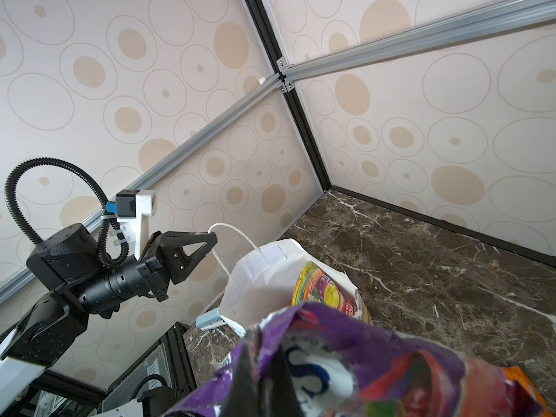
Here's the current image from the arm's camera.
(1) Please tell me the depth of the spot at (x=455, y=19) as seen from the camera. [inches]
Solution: 14.0 in
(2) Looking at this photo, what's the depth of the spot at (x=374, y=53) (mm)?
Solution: 468 mm
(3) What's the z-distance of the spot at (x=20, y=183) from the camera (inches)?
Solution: 18.4 in
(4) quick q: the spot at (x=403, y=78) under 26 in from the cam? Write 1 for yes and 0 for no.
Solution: 1
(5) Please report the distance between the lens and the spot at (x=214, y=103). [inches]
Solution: 25.7 in
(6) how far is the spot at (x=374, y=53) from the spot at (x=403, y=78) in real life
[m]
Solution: 0.079 m
